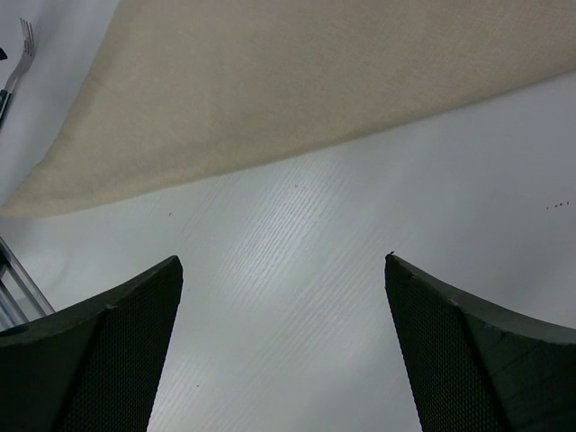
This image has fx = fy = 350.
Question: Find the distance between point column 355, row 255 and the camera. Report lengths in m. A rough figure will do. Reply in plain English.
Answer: Measured from the camera, point column 355, row 255 is 0.30 m away.

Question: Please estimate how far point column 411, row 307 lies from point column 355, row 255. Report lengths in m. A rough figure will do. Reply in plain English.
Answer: The straight-line distance between point column 411, row 307 and point column 355, row 255 is 0.18 m.

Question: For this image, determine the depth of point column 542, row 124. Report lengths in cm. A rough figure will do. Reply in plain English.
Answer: Point column 542, row 124 lies at roughly 25 cm from the camera.

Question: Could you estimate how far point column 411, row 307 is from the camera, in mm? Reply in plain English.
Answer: Along the camera's viewing axis, point column 411, row 307 is 119 mm out.

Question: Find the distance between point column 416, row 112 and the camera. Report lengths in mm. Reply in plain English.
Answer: The camera is separated from point column 416, row 112 by 288 mm.

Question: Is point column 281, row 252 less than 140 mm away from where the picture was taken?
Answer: no

